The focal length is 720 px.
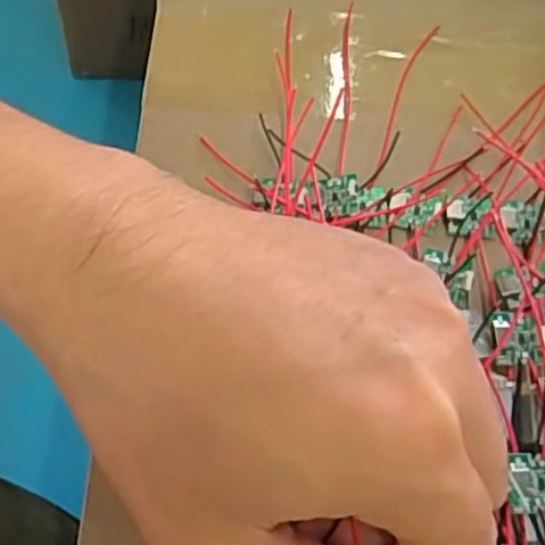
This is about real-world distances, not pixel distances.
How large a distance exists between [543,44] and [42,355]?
260 millimetres

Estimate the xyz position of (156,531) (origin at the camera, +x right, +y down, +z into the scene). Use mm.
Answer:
(-26, 58, 156)

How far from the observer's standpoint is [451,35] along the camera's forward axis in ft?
1.057

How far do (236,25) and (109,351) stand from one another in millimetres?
208

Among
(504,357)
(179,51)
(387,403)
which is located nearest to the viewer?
(387,403)

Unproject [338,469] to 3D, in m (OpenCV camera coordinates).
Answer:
(0.012, 0.037, 0.136)

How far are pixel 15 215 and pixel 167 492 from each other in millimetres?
71

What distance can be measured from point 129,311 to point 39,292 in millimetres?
22

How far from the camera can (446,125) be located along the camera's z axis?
30.4cm

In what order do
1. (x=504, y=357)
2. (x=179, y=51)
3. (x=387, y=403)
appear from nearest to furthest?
1. (x=387, y=403)
2. (x=504, y=357)
3. (x=179, y=51)

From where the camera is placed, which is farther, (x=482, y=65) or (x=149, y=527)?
(x=482, y=65)

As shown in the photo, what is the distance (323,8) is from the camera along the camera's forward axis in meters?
0.321

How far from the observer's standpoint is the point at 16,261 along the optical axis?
0.518 feet

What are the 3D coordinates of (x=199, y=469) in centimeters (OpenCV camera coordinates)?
(-1.5, 4.1, 14.5)

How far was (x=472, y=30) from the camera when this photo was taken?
1.062ft

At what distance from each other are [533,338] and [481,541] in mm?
108

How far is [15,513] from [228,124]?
0.721 ft

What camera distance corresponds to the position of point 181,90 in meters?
0.299

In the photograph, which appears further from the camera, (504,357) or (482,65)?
(482,65)

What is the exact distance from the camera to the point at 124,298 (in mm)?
151

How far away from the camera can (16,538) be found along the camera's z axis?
333 mm

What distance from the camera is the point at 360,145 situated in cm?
29.7

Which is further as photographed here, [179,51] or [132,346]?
[179,51]
